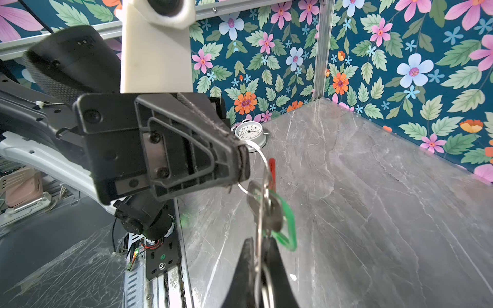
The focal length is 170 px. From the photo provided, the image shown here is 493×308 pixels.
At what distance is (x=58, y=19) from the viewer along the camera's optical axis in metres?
0.400

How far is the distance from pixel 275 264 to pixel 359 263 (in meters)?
0.374

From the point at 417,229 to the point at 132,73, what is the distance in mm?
536

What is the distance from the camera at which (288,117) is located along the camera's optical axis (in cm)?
74.3

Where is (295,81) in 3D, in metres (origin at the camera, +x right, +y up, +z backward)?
(0.170, 0.289, -0.798)

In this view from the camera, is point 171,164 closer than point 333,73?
Yes

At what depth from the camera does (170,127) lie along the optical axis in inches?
3.70

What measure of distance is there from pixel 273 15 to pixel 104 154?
2.258 ft

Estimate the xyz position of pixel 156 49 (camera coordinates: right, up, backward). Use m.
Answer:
(-0.069, 0.063, -0.116)

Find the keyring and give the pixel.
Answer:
(259,150)

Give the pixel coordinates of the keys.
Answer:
(267, 211)

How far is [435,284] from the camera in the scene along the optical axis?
0.995 ft

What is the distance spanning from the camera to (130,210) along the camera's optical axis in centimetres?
32.1

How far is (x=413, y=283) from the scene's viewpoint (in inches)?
12.15

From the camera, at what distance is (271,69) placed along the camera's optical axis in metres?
0.709

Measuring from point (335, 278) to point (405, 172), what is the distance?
33.9 centimetres

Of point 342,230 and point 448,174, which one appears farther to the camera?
point 448,174

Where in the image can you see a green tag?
(289, 226)

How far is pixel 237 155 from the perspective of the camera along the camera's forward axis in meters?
0.072

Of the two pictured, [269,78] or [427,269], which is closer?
[427,269]
